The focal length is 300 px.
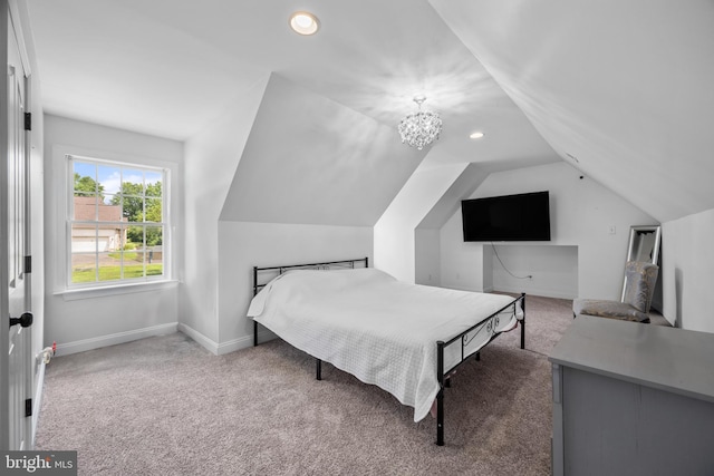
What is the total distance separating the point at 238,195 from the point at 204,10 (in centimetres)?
168

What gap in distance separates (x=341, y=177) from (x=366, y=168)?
1.24 ft

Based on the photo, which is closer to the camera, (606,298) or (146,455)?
(146,455)

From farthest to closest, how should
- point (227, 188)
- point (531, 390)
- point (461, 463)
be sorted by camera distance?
point (227, 188)
point (531, 390)
point (461, 463)

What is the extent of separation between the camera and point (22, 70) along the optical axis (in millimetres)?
1556

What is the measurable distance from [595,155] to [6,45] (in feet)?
12.2

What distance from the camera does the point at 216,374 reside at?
274 cm

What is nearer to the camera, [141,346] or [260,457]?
[260,457]

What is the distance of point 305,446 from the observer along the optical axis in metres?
1.79

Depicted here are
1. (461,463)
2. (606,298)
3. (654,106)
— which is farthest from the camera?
(606,298)

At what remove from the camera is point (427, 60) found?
2.17m

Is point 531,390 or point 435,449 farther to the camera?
point 531,390

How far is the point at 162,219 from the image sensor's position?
12.7 ft

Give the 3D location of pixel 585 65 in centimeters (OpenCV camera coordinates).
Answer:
(96, -73, 126)

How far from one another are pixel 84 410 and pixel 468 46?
3686mm

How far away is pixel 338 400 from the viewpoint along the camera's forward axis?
228 centimetres

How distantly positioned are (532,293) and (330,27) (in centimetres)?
591

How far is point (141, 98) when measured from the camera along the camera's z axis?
2768 millimetres

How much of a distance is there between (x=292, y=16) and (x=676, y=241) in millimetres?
4242

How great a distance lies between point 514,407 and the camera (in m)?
2.16

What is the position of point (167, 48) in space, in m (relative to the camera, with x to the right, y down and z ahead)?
(-1.31, -1.32, 2.07)

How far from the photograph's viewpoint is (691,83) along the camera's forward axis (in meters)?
0.93

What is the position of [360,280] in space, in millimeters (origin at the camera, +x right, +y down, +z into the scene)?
(49, 534, 3758)
